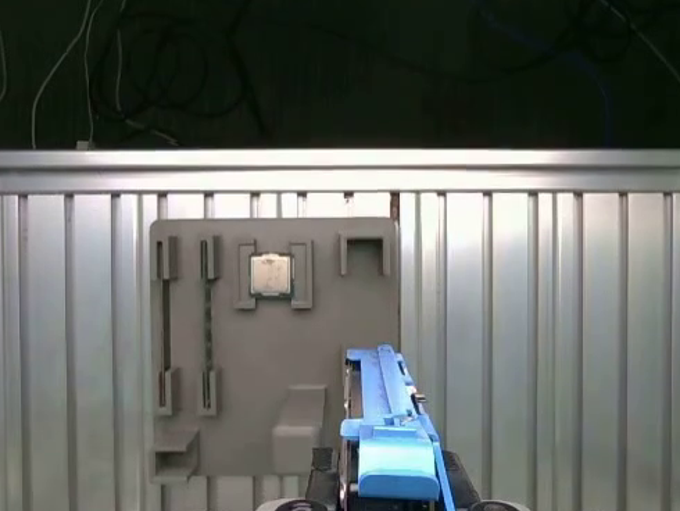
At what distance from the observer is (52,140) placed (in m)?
1.322

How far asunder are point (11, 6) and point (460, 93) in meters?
1.089

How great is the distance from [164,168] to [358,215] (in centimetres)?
17.1

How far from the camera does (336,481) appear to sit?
0.127 metres

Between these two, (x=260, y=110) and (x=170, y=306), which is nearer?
(x=170, y=306)

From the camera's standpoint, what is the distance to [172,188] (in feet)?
1.551

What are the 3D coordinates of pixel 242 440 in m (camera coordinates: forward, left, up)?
(0.465, 0.083, -0.157)

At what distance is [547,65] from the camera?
1.296 meters

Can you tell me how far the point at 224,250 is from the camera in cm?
45.9

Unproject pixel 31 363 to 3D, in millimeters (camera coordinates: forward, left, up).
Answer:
(476, 266, -93)

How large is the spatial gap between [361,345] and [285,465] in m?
0.153

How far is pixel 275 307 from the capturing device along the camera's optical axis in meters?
0.462

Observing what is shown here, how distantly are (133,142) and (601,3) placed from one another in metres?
1.164

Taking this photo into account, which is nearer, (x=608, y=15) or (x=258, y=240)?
(x=258, y=240)

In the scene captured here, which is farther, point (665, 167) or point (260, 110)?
point (260, 110)

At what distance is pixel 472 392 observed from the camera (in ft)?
1.550

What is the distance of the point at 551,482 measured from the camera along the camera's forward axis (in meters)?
0.472

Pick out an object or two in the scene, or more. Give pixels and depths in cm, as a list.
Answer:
- grey fixture plate (210, 379): 44.8 cm
- small chip (269, 275): 45.2 cm
- disk (393, 438): 13.0 cm
